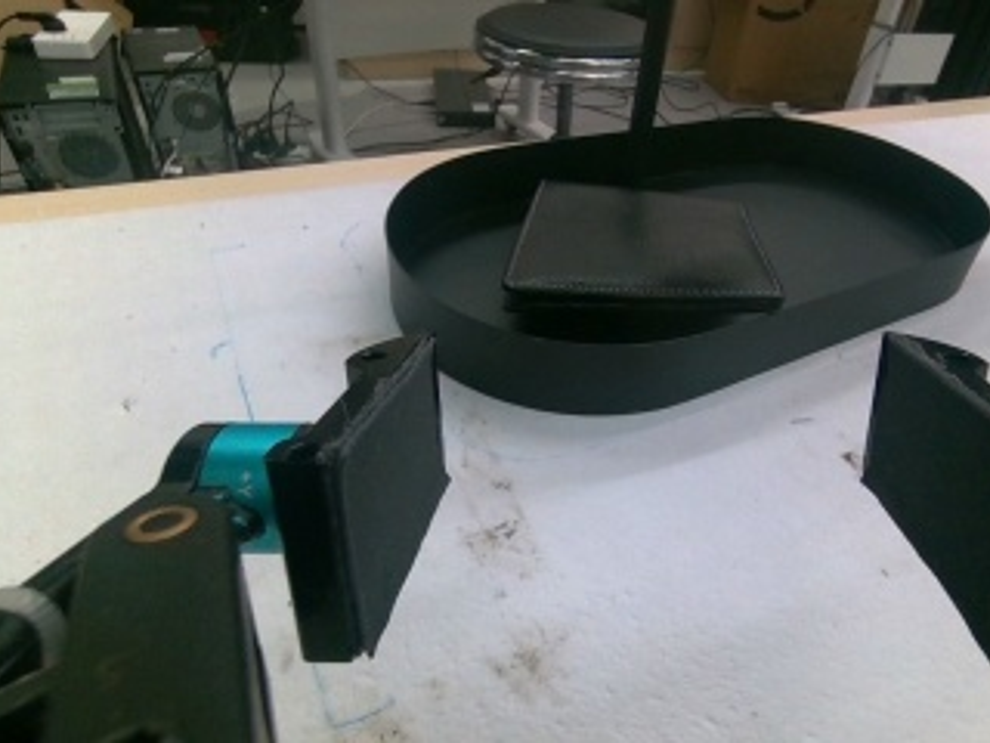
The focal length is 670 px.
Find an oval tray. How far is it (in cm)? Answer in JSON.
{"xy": [873, 224], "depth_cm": 36.6}
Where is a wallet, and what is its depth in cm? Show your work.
Position in the image: (623, 249)
Edge pixels: (515, 246), (759, 246)
Span in pixels = 759 - 515 = 244 px
True span ≈ 9.7 cm
Distance from the camera = focal length · true span / span in pixels = 670 · 9.7 / 244 = 26.6 cm
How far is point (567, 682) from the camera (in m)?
0.16
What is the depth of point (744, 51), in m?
2.41
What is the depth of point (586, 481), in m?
0.20
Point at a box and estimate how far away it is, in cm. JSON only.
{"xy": [787, 41], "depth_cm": 240.4}
